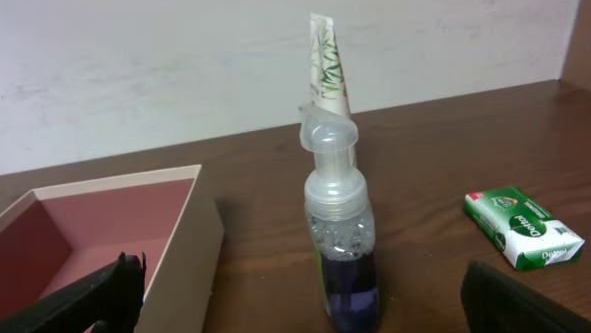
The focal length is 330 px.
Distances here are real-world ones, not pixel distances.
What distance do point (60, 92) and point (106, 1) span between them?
17.6 centimetres

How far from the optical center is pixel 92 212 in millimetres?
352

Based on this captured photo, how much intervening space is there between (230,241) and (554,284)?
0.308m

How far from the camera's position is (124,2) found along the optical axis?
0.479m

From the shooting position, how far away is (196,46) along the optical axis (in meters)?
0.518

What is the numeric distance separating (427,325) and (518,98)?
50.9 centimetres

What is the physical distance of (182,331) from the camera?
0.235 meters

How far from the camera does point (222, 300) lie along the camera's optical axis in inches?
11.86

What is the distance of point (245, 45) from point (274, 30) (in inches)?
2.06

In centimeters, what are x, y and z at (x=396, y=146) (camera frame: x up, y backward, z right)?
(3.1, -49.4, 15.6)

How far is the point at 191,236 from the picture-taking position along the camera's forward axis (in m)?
0.281

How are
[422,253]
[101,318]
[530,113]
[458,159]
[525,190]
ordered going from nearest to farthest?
[101,318], [422,253], [525,190], [458,159], [530,113]

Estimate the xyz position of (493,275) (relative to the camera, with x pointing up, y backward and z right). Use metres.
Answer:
(-0.028, -0.081, 0.050)

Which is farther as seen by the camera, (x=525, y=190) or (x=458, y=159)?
(x=458, y=159)

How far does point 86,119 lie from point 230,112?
0.249m

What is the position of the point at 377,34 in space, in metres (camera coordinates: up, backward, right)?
(0.221, -0.537, 0.138)

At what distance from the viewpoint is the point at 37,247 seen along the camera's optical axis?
34.1 centimetres

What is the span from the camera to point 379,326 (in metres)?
0.256

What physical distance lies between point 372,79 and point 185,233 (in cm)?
43.8

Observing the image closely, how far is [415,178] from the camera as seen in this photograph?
0.416m

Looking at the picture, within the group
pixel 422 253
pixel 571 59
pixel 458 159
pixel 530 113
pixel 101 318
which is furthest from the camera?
pixel 571 59

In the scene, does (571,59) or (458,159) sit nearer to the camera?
(458,159)

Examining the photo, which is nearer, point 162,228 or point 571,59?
point 162,228
